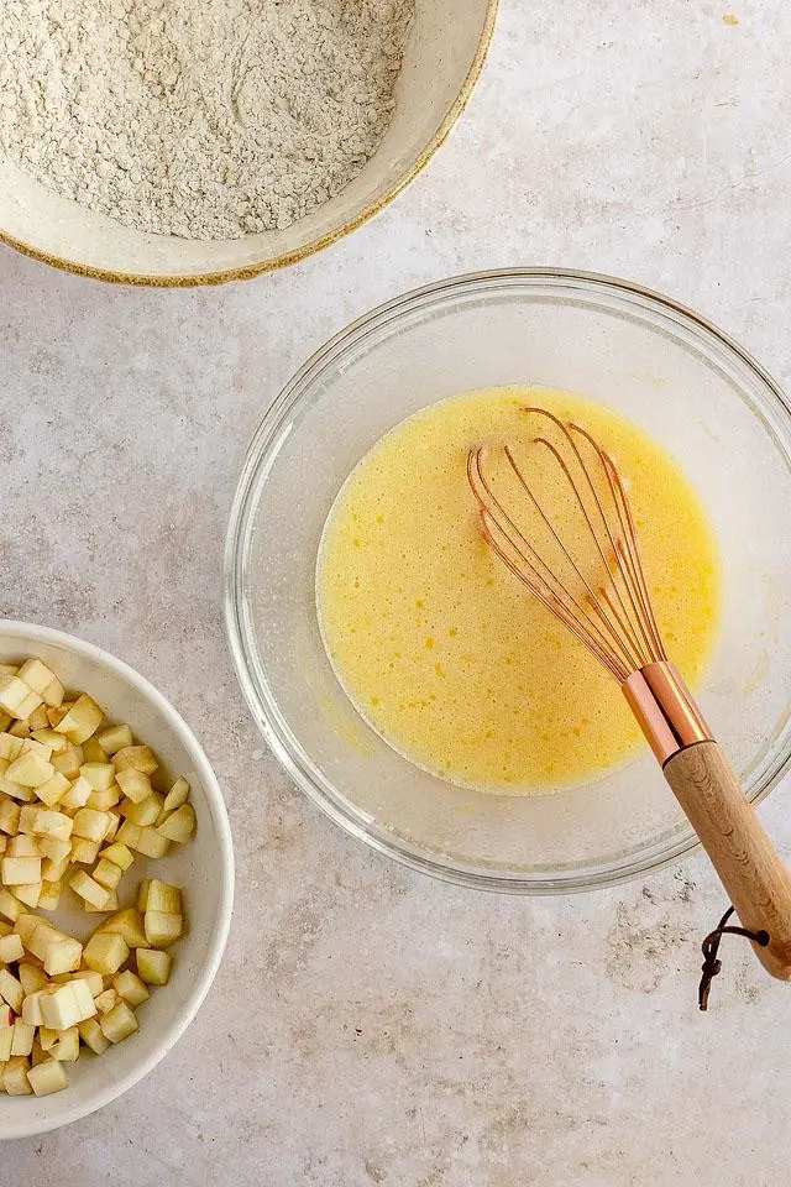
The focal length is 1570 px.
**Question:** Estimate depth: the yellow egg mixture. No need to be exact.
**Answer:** I'd say 26 inches.

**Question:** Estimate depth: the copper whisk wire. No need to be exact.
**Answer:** I'd say 26 inches.

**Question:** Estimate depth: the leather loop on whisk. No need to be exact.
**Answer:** I'd say 22 inches.

